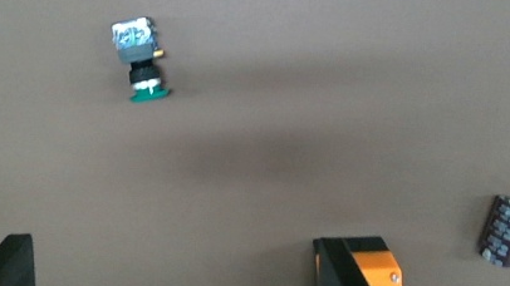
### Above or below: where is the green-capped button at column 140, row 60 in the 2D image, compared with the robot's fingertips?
Above

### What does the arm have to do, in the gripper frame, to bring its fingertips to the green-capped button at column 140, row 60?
Left by 0.055 m, up by 0.037 m and forward by 0.303 m

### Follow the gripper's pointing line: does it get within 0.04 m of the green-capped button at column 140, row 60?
No

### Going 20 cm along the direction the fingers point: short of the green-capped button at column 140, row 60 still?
Yes

